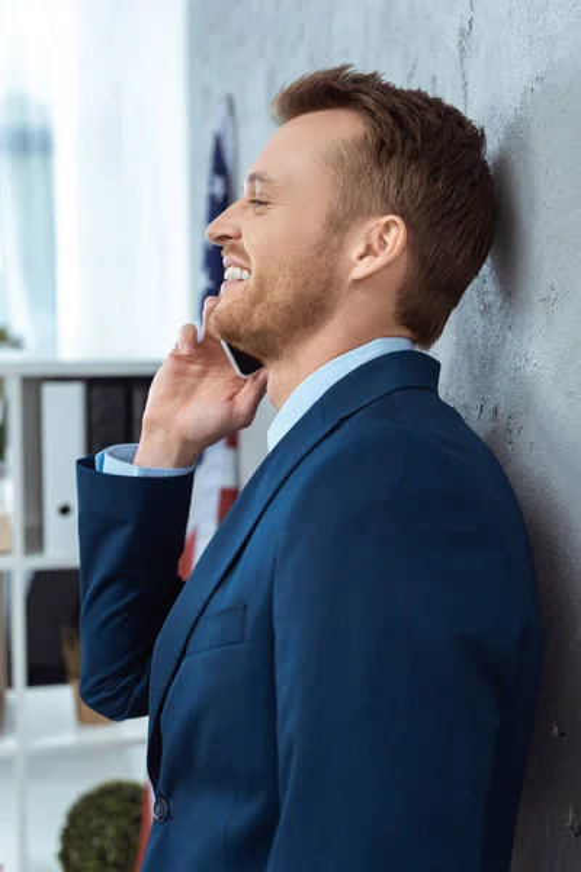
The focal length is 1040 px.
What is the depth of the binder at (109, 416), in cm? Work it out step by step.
Edges: (101, 379), (101, 450)
True size: about 16.3 cm
Apparent size = 450 - 379 = 71 px
Distance = focal length * true size / apparent size = 1040 * 16.3 / 71 = 238.8 cm
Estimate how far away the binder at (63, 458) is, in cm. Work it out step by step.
Edges: (63, 381), (62, 558)
True size: about 39.3 cm
Apparent size = sqrt((63 - 62)^2 + (558 - 381)^2) = 177 px
Distance = focal length * true size / apparent size = 1040 * 39.3 / 177 = 230.9 cm
